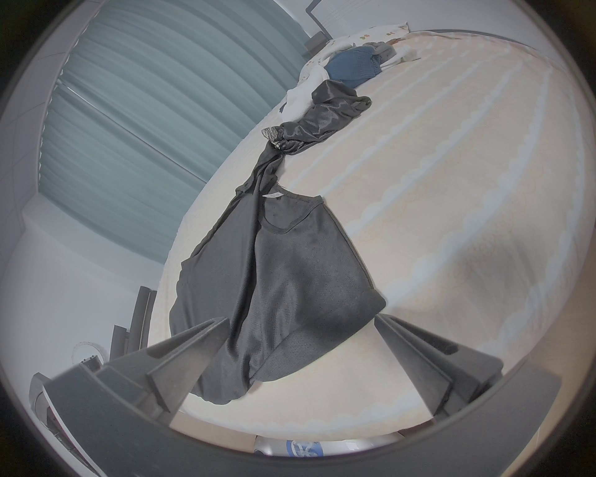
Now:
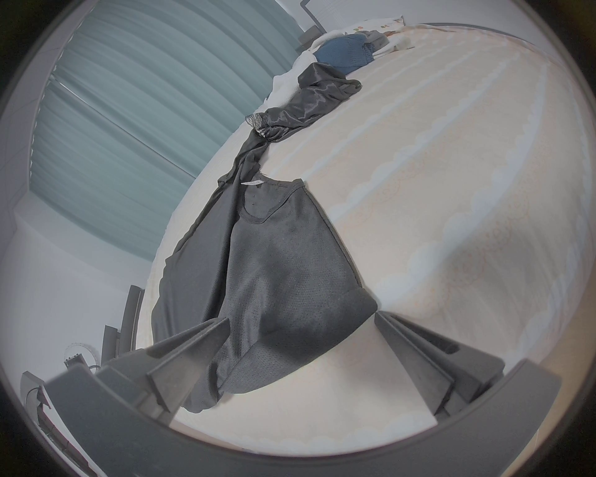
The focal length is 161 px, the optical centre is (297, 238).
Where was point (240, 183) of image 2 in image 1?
[260, 194]
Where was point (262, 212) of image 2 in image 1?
[284, 223]
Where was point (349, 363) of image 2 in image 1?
[364, 349]
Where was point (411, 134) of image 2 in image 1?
[416, 158]
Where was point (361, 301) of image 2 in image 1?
[373, 299]
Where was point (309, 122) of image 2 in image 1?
[323, 137]
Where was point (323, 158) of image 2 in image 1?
[339, 176]
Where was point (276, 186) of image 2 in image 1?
[296, 200]
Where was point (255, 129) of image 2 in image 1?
[271, 142]
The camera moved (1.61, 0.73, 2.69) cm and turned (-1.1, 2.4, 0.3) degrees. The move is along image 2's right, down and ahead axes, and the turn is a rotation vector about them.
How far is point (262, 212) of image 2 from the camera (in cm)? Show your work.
In image 1: (284, 223)
Lens distortion: small
Without the rotation = (284, 223) rotated by (1.1, -2.4, -0.3) degrees = (277, 220)
Shift in x = 277 - 262 = 15 px
Pixels from centre = 277 - 297 = -20 px
Depth = (focal length × move right - pixels from centre × move ahead) / shift = (161 × 1.61 - (-20) × 2.69) / 15 = (259.21 - (-53.8)) / 15 = 313.01 / 15 = 20.9 cm
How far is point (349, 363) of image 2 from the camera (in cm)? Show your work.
In image 1: (364, 349)
Lens distortion: too large to triangulate
Depth ≈ 7.8 cm
